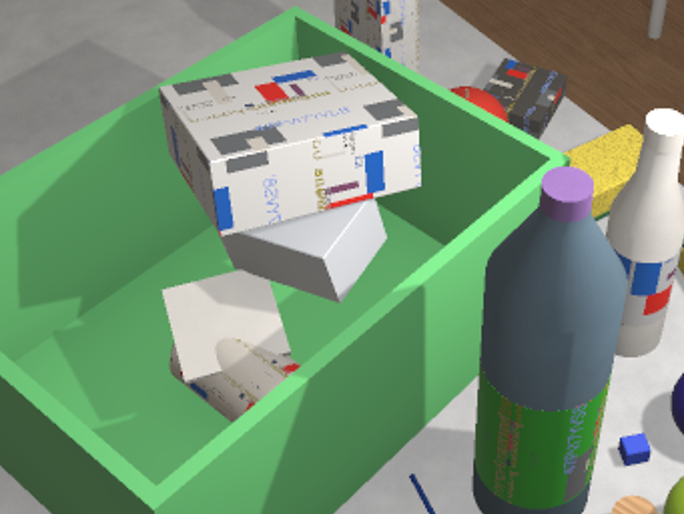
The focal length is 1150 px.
**Question:** If I'm looking through this camera, how far away is the bottle at pixel <546, 362>?
**Answer:** About 27.1in

**Question:** the camera and the spot at pixel <666, 43> more than 40in apart?
**Answer:** Yes

**Question:** Taking 20in as the threshold, is the spot at pixel <293, 223> beyond it from the camera?
**Answer:** Yes

**Question:** How much farther from the camera is the spot at pixel <57, 338> than the spot at pixel <283, 181>?
**Answer:** About 6.3in

